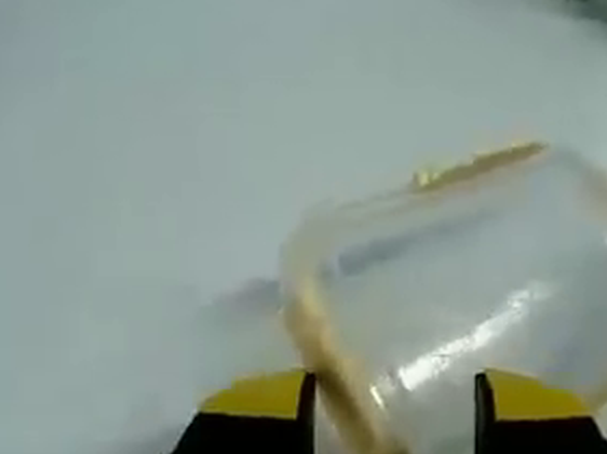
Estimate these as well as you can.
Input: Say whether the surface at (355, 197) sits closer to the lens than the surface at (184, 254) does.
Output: No.
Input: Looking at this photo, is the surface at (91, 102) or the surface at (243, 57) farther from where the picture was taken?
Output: The surface at (243, 57).
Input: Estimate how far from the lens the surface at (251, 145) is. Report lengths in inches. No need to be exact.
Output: 10 inches.
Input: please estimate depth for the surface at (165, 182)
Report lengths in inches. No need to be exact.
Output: 9 inches.
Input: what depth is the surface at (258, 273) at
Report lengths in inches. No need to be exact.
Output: 8 inches.
